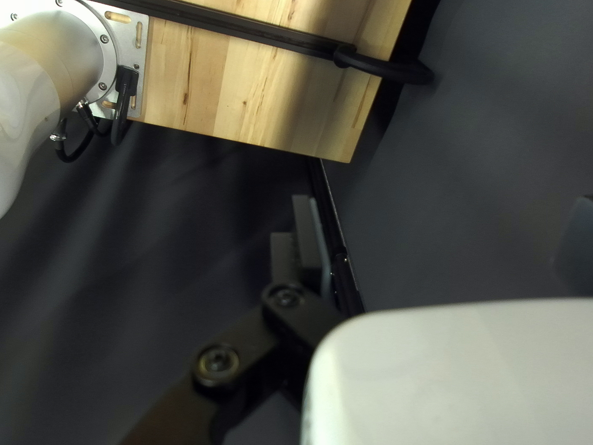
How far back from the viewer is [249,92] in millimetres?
541

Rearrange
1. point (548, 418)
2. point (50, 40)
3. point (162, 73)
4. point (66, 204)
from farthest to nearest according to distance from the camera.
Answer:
point (66, 204) → point (162, 73) → point (50, 40) → point (548, 418)

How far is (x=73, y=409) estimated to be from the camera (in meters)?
0.494

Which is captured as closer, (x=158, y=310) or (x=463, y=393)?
(x=463, y=393)

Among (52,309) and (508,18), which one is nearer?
(508,18)

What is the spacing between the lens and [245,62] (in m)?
0.520

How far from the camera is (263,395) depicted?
0.103 meters

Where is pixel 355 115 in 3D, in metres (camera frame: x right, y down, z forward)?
(0.074, -0.138, 0.571)

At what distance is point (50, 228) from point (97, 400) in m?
0.294

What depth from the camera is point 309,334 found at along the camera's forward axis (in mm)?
94

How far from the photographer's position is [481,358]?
0.072 meters

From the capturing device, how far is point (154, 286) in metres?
0.636

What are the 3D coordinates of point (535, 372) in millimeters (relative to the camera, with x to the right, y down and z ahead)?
(36, 23, 70)

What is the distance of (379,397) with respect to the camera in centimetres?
6.7

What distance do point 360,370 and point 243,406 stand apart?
0.036 metres

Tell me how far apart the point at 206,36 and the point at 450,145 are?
1.039ft

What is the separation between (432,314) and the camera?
0.080 m

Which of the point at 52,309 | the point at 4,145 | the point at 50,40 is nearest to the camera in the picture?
the point at 4,145

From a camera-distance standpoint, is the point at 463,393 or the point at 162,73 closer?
the point at 463,393

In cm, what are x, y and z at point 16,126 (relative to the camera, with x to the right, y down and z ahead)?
(-20.5, -7.0, 30.3)

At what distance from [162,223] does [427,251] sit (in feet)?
1.383

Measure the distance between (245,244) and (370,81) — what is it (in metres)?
0.336
